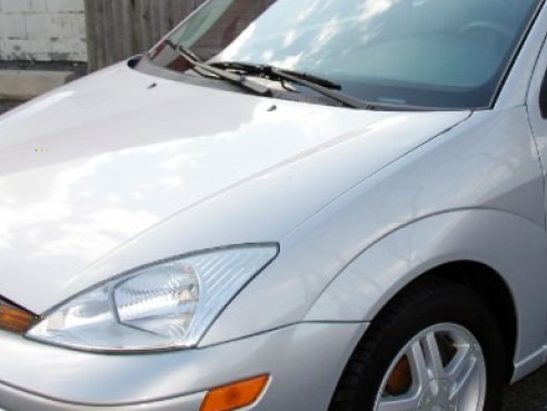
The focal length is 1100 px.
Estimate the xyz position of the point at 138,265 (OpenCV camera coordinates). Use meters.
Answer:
(-0.32, 0.14, 2.70)

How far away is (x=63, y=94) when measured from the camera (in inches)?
161

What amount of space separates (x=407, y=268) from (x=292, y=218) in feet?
1.10

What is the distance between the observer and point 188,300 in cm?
265

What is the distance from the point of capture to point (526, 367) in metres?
3.36

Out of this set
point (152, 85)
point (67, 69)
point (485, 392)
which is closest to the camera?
point (485, 392)

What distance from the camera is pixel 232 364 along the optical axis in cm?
259

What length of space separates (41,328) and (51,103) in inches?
57.8

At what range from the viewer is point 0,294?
279cm

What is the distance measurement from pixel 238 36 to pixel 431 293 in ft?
4.81

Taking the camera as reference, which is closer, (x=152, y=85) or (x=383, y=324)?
(x=383, y=324)

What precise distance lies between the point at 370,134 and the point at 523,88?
53cm

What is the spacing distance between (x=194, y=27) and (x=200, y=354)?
2.05 m

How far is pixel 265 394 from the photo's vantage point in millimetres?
2636

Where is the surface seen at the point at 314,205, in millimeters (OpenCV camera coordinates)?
(103, 0, 2795)

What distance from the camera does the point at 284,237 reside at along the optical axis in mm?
2713

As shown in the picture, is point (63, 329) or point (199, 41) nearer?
point (63, 329)

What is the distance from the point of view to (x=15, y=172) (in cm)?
334

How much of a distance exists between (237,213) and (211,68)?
1177mm

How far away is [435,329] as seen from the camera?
2975mm

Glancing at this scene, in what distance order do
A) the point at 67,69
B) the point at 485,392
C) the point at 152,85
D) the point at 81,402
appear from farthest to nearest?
the point at 67,69
the point at 152,85
the point at 485,392
the point at 81,402

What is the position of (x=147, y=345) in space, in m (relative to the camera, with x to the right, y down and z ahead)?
(-0.29, 0.32, 2.61)

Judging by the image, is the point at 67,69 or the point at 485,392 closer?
the point at 485,392
